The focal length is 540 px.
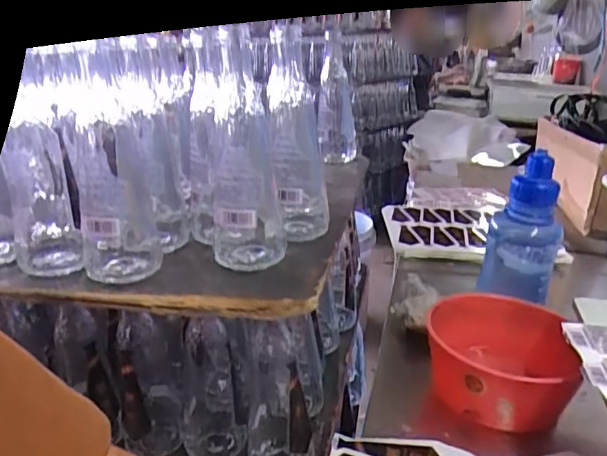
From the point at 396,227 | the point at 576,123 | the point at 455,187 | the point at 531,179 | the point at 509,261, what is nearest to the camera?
the point at 531,179

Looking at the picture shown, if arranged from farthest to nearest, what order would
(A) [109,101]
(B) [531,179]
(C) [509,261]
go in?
(C) [509,261] → (B) [531,179] → (A) [109,101]

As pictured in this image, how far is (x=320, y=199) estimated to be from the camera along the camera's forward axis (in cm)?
54.8

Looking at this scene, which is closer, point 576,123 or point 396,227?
point 396,227

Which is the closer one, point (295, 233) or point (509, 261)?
point (295, 233)

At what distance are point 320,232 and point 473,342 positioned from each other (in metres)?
0.266

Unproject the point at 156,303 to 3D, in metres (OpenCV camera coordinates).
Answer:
(-0.121, 0.062, 0.445)

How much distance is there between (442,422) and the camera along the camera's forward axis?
587mm

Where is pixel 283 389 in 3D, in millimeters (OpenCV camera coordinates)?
(-20, 158, 532)

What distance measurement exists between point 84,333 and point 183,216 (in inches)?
6.41

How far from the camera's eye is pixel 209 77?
0.519m

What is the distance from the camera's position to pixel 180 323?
0.559 m

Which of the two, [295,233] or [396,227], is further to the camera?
[396,227]

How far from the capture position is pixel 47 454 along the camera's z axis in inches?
10.94

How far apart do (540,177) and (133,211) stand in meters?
0.488

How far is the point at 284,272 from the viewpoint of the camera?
0.484m

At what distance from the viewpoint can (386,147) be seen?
233.9 centimetres

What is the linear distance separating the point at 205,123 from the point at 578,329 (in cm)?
42.2

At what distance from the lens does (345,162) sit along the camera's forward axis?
34.16 inches

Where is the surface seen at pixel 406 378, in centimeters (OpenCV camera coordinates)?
(13.7, 20.0, 72.2)

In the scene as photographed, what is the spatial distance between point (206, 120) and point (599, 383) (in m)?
0.422

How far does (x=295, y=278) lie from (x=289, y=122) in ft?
0.511

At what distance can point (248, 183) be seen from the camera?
457mm
